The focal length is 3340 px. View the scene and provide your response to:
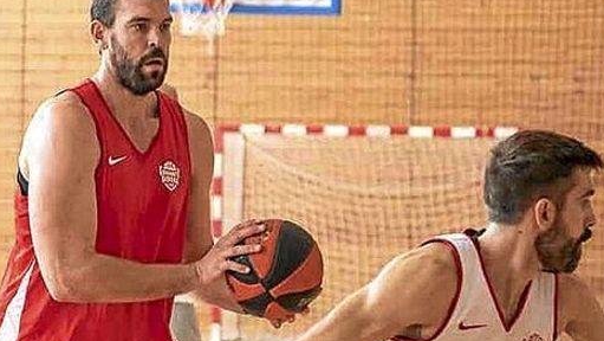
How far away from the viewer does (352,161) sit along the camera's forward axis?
24100mm

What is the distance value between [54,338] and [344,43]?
54.0 feet

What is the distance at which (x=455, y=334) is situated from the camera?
280 inches

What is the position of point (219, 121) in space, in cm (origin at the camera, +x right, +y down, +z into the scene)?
(-61, -36, 2455)

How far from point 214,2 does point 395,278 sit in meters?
14.7

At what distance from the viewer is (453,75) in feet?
80.3

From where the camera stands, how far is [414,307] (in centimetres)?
690

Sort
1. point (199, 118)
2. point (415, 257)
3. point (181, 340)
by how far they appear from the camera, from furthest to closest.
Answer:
point (181, 340)
point (199, 118)
point (415, 257)

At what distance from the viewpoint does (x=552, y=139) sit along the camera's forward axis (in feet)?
23.5

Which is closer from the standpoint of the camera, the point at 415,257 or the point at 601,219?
the point at 415,257

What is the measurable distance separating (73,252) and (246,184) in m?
16.6

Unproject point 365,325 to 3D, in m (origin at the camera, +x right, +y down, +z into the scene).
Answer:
(0.13, 0.31, 6.81)

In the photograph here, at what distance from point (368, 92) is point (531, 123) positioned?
3.99 feet

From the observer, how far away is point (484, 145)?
928 inches

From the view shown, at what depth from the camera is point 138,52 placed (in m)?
7.84

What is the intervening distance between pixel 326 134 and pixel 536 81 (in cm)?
192

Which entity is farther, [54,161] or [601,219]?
[601,219]

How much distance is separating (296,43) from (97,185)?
16.7 m

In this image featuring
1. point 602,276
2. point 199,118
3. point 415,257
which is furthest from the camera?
point 602,276

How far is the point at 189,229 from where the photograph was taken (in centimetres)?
848

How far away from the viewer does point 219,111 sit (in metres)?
24.6

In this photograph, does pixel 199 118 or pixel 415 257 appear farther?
pixel 199 118

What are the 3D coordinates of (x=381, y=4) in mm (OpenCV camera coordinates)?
(576, -1207, 24307)
